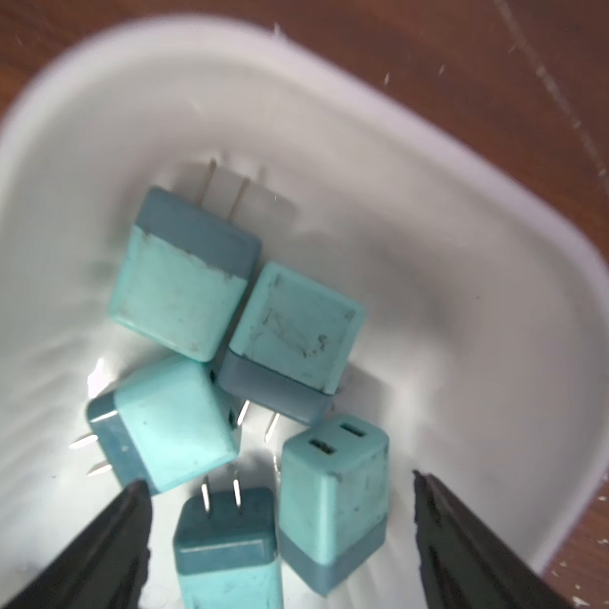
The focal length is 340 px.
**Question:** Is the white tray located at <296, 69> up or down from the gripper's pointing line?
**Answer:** up

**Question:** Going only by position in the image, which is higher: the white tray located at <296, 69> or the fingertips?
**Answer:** the white tray located at <296, 69>

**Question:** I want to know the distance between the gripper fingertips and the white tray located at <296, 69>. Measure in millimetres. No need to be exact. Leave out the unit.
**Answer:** 100

